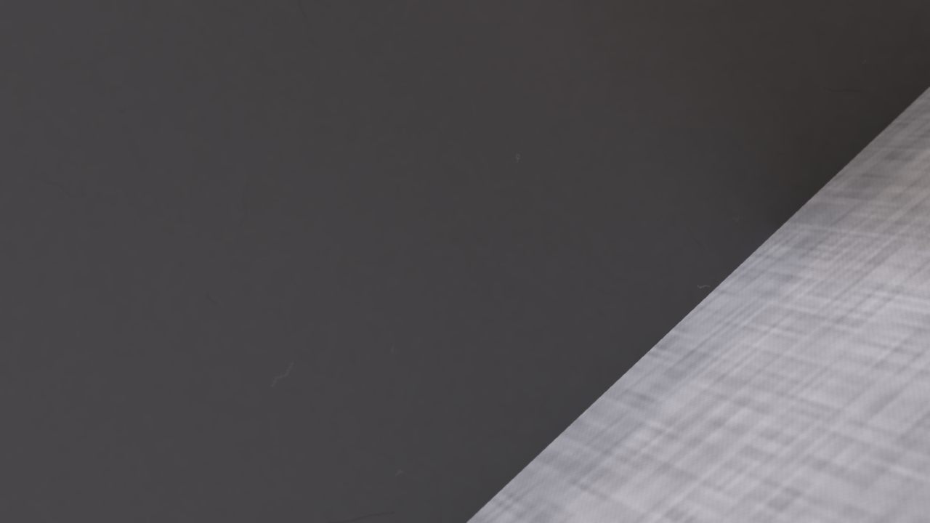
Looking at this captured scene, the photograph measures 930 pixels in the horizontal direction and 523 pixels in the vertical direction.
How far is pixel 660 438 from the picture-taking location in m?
0.20

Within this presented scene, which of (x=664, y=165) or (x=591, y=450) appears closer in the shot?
(x=591, y=450)

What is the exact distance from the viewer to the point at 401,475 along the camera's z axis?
199 mm

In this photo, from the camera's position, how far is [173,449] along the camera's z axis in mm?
177

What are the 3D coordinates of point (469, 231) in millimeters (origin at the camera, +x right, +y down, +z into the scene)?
(1, -5, 205)

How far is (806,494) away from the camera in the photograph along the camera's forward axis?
0.17 meters

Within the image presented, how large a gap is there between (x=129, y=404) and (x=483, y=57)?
80 millimetres

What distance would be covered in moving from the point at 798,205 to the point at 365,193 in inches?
3.99

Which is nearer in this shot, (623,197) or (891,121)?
(623,197)

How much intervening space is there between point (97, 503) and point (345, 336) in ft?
0.14

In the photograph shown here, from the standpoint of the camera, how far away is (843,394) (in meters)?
0.19

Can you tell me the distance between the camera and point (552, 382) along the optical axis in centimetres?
21.7

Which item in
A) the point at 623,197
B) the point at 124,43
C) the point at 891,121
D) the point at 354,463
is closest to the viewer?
the point at 124,43

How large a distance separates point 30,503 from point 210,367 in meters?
0.03

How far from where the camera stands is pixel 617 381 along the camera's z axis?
22.5cm

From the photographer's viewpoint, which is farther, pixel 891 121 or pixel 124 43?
pixel 891 121

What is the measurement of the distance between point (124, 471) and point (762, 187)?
13.6 cm

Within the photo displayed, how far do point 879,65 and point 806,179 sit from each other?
0.111 feet

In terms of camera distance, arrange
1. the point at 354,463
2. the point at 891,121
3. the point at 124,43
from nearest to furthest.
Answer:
1. the point at 124,43
2. the point at 354,463
3. the point at 891,121

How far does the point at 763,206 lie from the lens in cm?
24.6

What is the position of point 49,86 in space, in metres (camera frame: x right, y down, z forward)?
(-0.055, -0.023, 0.166)

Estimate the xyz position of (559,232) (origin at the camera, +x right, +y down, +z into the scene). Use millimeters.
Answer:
(17, -5, 216)

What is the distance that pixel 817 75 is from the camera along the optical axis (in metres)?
0.25
